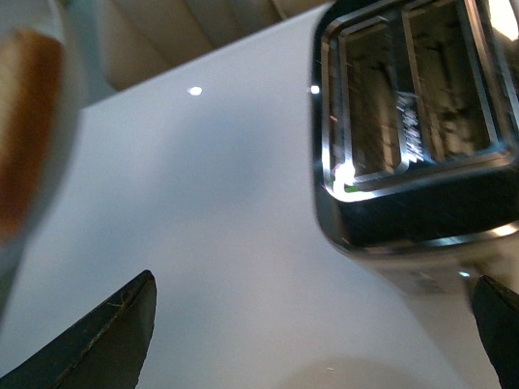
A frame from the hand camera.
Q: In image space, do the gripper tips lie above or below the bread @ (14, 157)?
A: below
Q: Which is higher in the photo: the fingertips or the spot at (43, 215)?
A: the spot at (43, 215)
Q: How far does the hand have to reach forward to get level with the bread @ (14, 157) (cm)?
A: 9.4 cm
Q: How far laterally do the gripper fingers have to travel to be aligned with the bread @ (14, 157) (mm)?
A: left by 138 mm
